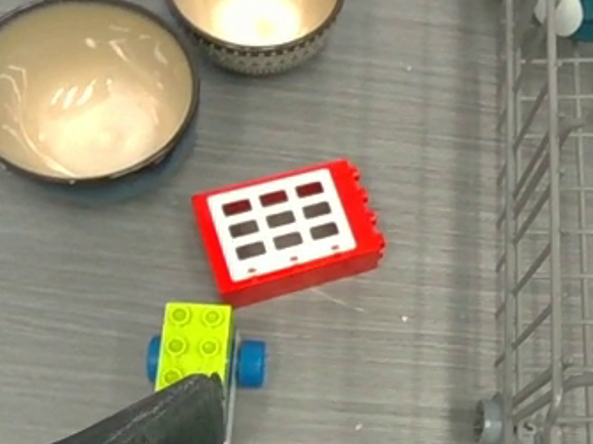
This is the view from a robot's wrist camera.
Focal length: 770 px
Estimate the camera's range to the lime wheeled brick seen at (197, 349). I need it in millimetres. It's roughly 392 millimetres from the lens.
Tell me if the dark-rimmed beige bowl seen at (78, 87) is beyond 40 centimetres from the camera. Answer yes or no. yes
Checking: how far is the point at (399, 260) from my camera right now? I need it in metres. Depth: 0.485 metres.
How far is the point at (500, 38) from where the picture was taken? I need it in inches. The point at (500, 38) sits about 21.7 inches away.
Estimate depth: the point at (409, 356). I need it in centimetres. 45.7 centimetres from the camera.
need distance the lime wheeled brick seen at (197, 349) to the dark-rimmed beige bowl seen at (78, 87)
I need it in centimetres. The distance is about 19.2 centimetres.
